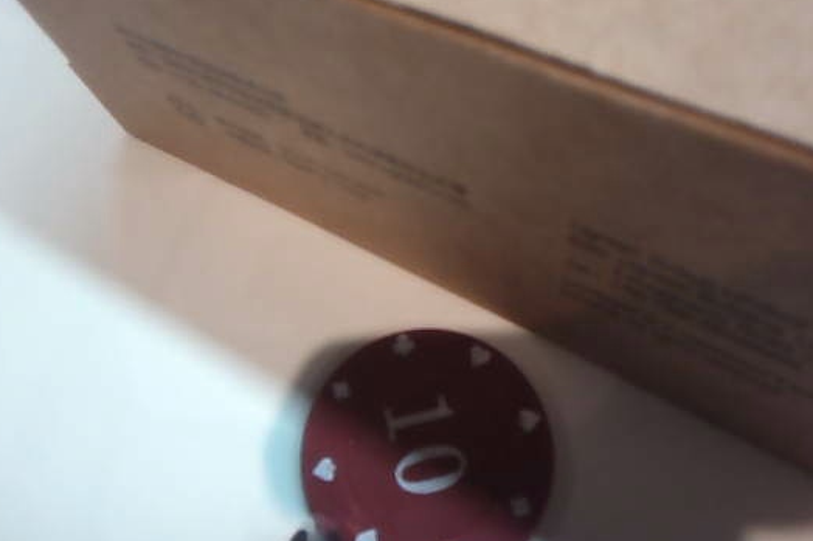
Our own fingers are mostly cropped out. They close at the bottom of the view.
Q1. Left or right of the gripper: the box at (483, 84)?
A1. Right

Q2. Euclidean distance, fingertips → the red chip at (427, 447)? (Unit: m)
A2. 0.021 metres

